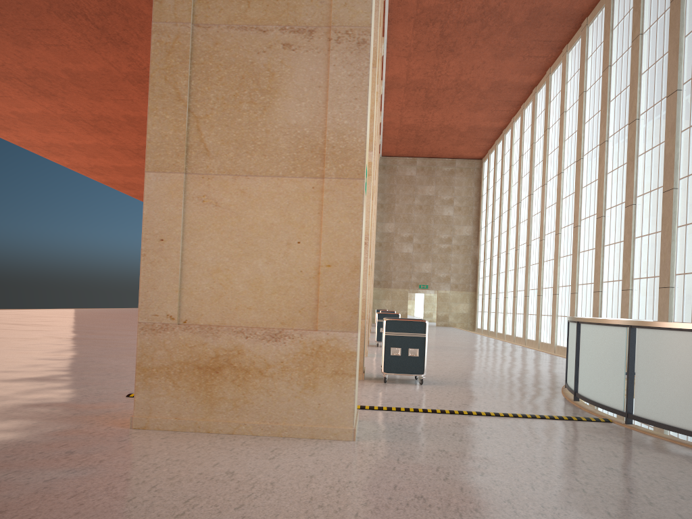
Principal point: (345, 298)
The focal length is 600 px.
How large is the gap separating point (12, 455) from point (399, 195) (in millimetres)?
57455

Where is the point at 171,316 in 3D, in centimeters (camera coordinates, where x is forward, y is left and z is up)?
(817, 239, -24)

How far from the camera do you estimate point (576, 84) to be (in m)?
32.8

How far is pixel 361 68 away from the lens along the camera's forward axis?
318 inches

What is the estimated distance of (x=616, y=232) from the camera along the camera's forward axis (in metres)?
26.4

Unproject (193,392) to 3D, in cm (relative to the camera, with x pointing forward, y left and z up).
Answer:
(814, 208, -127)

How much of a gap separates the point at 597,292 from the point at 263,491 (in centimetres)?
2560

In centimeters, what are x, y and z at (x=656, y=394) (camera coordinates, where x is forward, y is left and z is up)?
(938, -487, -151)

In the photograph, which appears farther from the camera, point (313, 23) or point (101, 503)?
point (313, 23)

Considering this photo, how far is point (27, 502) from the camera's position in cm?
514

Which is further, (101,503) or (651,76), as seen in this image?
(651,76)

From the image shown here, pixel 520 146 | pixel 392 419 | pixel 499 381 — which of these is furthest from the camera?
pixel 520 146

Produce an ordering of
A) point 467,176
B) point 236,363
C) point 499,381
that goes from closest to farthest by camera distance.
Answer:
point 236,363
point 499,381
point 467,176

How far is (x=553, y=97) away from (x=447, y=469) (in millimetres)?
35427

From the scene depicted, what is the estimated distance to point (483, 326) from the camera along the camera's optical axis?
57256 millimetres

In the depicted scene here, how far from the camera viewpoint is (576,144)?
3244cm

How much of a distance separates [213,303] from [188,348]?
0.71 m

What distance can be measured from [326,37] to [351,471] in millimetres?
5686

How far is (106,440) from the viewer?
7422 millimetres

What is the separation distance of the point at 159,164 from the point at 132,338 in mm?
18221

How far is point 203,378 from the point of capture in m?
8.14

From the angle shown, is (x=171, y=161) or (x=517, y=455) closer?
(x=517, y=455)

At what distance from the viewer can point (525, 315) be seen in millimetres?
41112
